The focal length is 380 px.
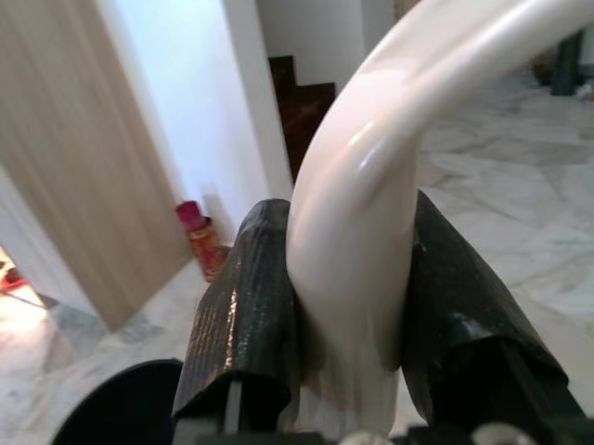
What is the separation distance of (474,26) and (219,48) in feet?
3.310

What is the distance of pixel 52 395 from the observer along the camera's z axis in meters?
1.034

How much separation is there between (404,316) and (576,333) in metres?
1.088

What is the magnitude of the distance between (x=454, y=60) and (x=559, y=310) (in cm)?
113.8

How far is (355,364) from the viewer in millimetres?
66

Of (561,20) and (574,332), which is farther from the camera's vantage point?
(574,332)

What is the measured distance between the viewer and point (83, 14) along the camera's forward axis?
1.012 m

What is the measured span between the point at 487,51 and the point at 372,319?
47 millimetres

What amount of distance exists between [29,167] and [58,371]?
23.91 inches

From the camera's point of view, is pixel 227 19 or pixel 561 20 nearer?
pixel 561 20

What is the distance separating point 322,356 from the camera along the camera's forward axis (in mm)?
66

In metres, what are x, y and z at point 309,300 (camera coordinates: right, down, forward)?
(0.002, 0.014, 0.061)

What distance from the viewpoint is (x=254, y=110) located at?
1.038 metres

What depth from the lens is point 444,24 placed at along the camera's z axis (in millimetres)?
62

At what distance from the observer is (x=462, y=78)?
0.062 metres

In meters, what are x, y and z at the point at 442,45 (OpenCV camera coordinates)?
(0.023, -0.028, 0.061)

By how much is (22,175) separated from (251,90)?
0.619 m

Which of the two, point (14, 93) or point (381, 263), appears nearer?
point (381, 263)

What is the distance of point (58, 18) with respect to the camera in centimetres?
96.1

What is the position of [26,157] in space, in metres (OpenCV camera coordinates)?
(-0.684, -0.143, 0.937)

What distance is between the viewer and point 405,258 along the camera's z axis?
2.35 inches
